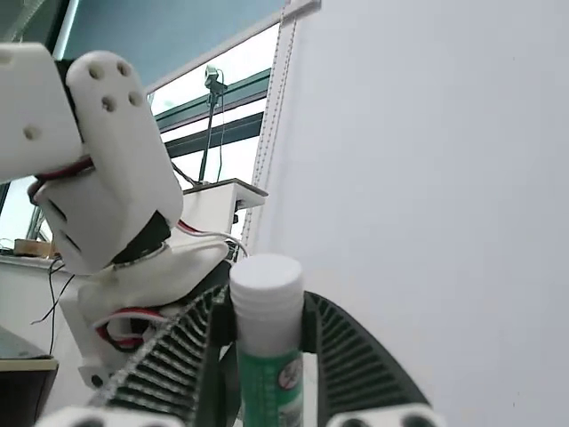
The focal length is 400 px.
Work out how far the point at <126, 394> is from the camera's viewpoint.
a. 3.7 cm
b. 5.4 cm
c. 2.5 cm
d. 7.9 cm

d

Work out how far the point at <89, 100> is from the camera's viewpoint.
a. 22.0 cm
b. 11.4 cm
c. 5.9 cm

b

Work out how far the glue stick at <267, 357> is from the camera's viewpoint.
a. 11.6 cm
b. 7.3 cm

a

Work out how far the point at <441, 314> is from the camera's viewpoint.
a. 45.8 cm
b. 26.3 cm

a

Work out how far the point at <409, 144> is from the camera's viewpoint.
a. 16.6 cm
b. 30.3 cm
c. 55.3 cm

c

